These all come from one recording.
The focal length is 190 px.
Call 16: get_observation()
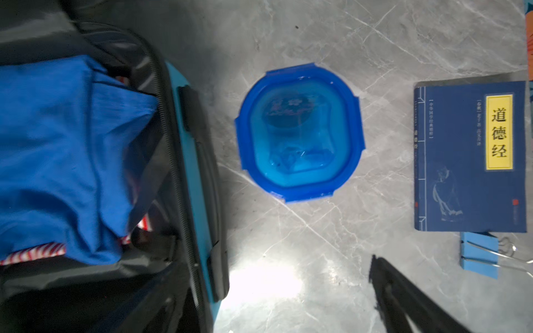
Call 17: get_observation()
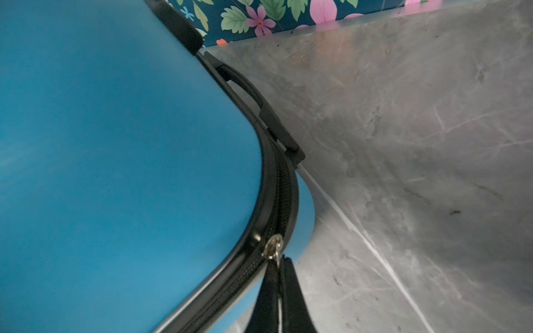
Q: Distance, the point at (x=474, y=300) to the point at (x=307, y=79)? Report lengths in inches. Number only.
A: 9.9
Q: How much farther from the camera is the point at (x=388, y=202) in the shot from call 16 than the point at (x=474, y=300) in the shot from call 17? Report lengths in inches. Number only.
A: 5.6
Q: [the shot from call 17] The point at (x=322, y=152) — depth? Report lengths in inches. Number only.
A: 8.4
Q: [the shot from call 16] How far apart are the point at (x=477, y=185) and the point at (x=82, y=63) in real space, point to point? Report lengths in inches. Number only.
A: 19.1
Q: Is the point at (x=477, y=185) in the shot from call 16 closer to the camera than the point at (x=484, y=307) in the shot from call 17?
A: No.
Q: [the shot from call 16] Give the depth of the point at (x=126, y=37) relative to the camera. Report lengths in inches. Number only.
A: 6.6
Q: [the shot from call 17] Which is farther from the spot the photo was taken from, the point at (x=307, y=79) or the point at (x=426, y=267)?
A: point at (x=307, y=79)
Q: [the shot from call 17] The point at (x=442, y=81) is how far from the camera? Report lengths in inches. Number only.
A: 7.0
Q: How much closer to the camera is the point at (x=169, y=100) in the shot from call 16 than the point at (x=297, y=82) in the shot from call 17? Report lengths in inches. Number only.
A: 3.7
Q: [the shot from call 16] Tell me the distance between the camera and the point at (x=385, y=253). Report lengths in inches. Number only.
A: 10.6
